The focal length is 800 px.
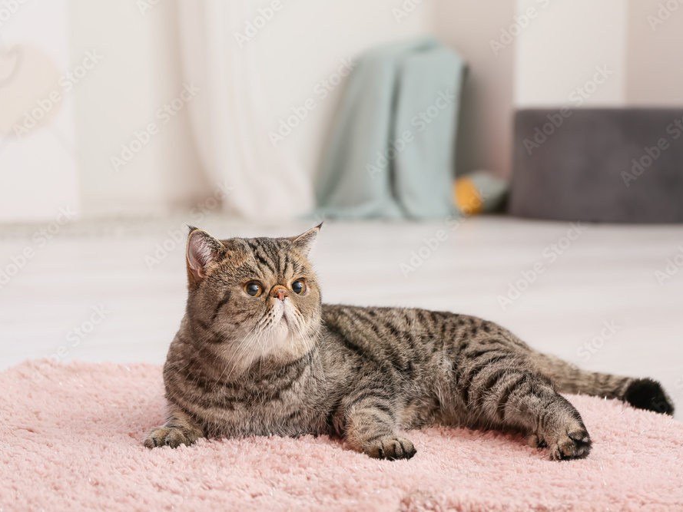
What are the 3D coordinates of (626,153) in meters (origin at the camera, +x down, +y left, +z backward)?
(-0.55, -1.54, -4.27)

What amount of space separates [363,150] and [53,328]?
2816mm

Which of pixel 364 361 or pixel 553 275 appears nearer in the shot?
pixel 364 361

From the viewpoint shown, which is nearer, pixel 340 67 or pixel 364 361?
pixel 364 361

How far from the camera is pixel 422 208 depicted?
4589mm

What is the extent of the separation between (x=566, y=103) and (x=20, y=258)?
3368 millimetres

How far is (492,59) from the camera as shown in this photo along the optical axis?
497 cm

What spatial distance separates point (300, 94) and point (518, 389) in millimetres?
3848

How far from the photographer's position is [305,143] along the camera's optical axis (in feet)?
16.4

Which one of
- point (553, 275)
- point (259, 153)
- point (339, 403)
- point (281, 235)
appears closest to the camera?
point (339, 403)

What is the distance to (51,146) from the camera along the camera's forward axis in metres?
4.01

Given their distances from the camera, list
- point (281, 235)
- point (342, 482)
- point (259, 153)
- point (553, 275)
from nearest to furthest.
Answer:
point (342, 482) → point (553, 275) → point (281, 235) → point (259, 153)

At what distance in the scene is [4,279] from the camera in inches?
110

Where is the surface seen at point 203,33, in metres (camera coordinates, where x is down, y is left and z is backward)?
(-1.21, 0.75, -4.33)

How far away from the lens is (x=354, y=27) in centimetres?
501

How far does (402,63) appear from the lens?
4.71m

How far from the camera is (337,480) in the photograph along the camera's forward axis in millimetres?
1115

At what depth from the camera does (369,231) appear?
162 inches

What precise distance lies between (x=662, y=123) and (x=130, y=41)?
2.94 meters

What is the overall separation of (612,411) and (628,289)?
51.7 inches

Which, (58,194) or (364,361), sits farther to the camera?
(58,194)

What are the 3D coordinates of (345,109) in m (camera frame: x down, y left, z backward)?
(-0.90, -0.02, -4.88)

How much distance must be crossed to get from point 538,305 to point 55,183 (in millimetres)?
2655
